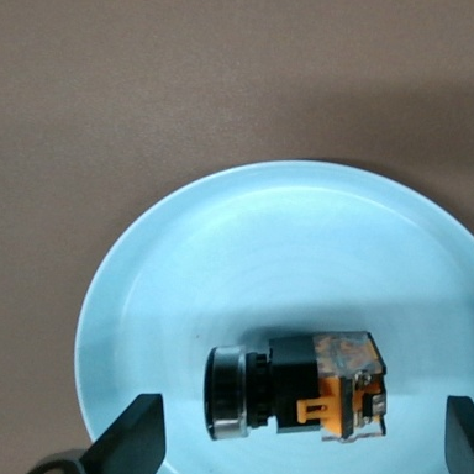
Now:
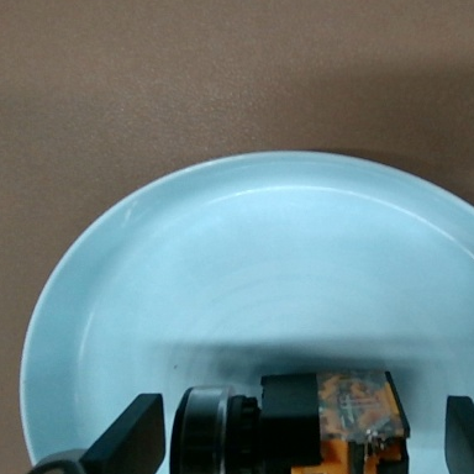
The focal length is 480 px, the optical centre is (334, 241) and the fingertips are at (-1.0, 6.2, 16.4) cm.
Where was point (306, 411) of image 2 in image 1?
[307, 360]
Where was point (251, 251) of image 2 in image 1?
[258, 239]
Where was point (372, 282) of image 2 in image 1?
[355, 261]
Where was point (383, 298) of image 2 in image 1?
[364, 273]
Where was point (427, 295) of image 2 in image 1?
[399, 271]
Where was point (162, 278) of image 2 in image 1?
[186, 264]
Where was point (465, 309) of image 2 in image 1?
[429, 282]
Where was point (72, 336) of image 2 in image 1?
[113, 315]
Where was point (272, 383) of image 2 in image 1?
[277, 344]
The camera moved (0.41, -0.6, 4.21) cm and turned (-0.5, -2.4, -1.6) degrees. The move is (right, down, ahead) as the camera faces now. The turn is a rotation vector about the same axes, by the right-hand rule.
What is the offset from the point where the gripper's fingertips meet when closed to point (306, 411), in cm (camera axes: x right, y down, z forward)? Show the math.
Same point in image 1: (307, 360)
Lens distortion: small
Corrected for the turn = (307, 360) rotated by (0.5, 2.4, 1.6) degrees = (324, 355)
Disparity in y = 355 − 411 = -56 px
Pixels from centre = 355 − 241 = 114 px
Depth = (focal length × move down − pixels from centre × move ahead) / disparity = (480 × (-0.6) − 114 × 4.21) / (-56) = (-288 − 479.94) / (-56) = -767.94 / (-56) = 13.7 cm
Right of the camera = (x − centre x) × depth / focal length = (306 − 334) × 13.7 / 480 = -0.8 cm
Down from the camera = (y − centre y) × depth / focal length = (411 − 241) × 13.7 / 480 = 4.9 cm
Offset = (right, down, depth) − fingertips = (-0.8, 4.9, 13.7) − (-1.0, 6.2, 16.4) = (0.2, -1.3, -2.7) cm
Would the fingertips close on that exact spot? maybe
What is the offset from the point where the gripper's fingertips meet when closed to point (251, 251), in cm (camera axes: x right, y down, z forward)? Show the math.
Same point in image 1: (258, 239)
Lens distortion: small
Corrected for the turn = (258, 239) rotated by (0.5, 2.4, 1.6) degrees = (279, 233)
Disparity in x = 279 − 251 = 28 px
Pixels from centre = 279 − 334 = -55 px
Depth = (focal length × move right − pixels from centre × move ahead) / disparity = (480 × 0.41 − (-55) × 4.21) / 28 = (196.8 − (-231.55)) / 28 = 428.35 / 28 = 15.3 cm
Right of the camera = (x − centre x) × depth / focal length = (251 − 334) × 15.3 / 480 = -2.6 cm
Down from the camera = (y − centre y) × depth / focal length = (251 − 241) × 15.3 / 480 = 0.3 cm
Offset = (right, down, depth) − fingertips = (-2.6, 0.3, 15.3) − (-1.0, 6.2, 16.4) = (-1.6, -5.9, -1.1) cm
Would the fingertips close on that exact spot? no
